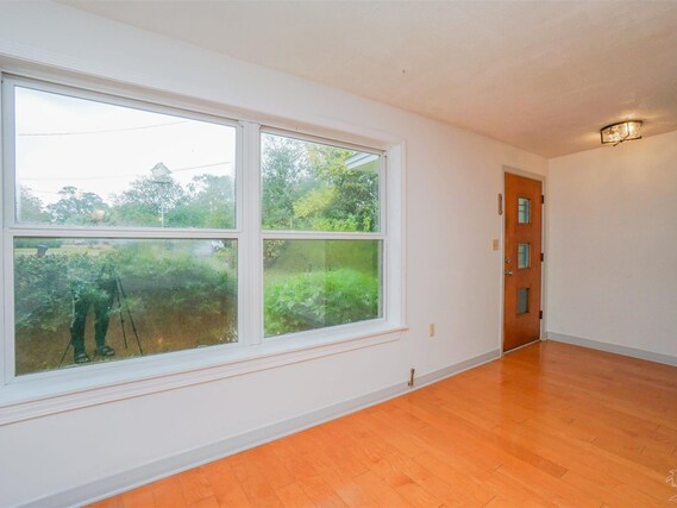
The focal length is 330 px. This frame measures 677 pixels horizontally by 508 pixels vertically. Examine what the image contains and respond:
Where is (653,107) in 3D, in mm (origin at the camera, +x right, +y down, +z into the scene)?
(2591, -1202, 2592)

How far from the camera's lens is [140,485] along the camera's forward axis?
70.4 inches

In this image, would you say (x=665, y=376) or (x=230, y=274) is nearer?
(x=230, y=274)

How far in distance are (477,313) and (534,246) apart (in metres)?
1.40

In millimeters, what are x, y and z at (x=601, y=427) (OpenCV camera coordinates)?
(1820, 1199, 2198)

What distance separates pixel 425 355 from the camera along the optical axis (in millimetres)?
2990

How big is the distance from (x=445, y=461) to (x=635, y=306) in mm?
3156

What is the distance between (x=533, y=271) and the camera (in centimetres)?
408

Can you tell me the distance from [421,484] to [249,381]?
3.80ft

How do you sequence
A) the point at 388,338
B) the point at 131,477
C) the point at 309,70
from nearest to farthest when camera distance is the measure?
1. the point at 131,477
2. the point at 309,70
3. the point at 388,338

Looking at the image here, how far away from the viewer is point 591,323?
3.86 m

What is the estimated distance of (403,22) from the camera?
1.66m

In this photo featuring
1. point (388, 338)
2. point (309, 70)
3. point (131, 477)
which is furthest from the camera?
point (388, 338)

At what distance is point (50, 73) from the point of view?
164 cm

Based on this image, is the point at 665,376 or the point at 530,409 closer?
the point at 530,409

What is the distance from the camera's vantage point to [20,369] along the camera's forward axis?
1669mm

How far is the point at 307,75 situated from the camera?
7.31 feet

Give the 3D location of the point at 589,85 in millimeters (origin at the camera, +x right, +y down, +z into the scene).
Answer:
(1760, -1183, 2229)

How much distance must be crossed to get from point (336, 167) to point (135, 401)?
198cm

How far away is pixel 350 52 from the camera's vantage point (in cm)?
195

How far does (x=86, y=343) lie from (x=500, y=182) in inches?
150

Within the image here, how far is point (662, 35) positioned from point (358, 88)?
5.67ft
